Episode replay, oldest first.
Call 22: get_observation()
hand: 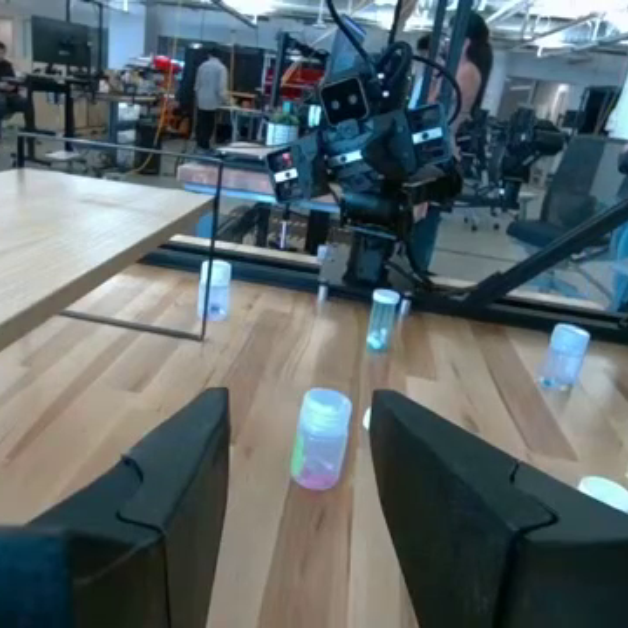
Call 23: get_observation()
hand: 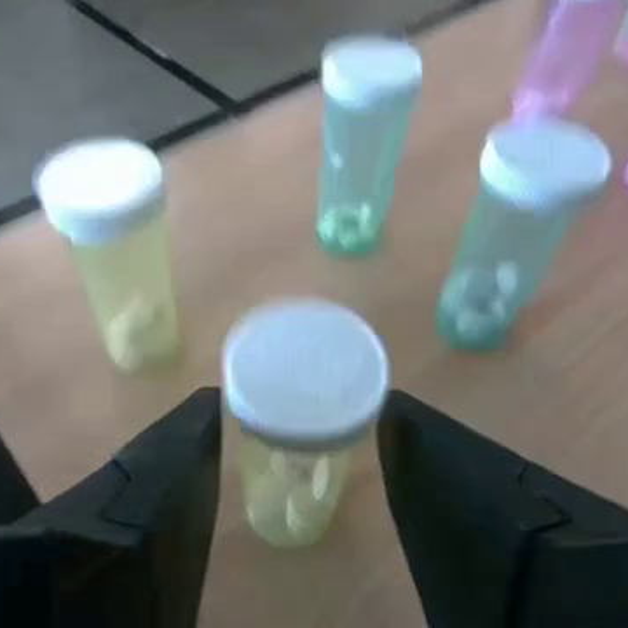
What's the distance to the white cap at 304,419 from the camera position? approx. 8.6 centimeters
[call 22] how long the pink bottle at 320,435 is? approx. 6.9 centimeters
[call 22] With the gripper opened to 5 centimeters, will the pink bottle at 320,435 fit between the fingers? yep
